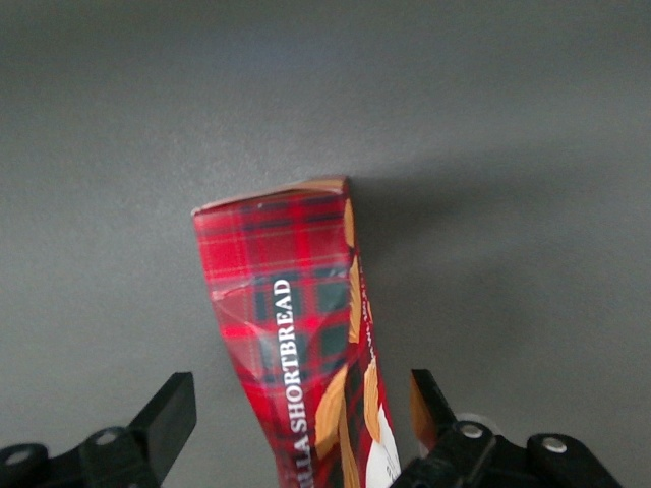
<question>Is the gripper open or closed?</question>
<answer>The gripper is open.</answer>
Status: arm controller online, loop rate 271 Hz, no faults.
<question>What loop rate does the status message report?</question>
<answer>271 Hz</answer>
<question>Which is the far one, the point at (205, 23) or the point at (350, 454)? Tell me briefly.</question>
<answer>The point at (205, 23) is the more distant one.</answer>
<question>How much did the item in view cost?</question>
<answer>Can't tell from the photo.</answer>
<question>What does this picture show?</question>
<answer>A red tartan shortbread package lies on a plain grey surface, between the two black fingers of a gripper.</answer>
